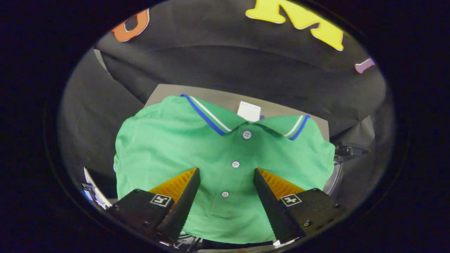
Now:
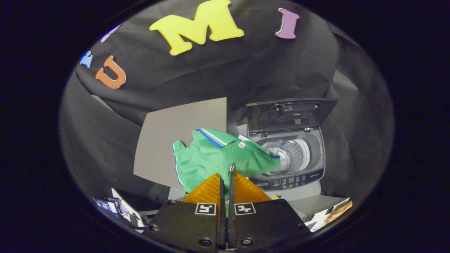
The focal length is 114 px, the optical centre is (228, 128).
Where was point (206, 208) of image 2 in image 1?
on the gripper
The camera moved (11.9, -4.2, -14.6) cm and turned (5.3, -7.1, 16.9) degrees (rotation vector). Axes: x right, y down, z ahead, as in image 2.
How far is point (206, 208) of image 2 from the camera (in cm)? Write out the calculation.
Match in image 1: it moves with the camera, so can't triangulate
Estimated depth ~ 5.9 cm
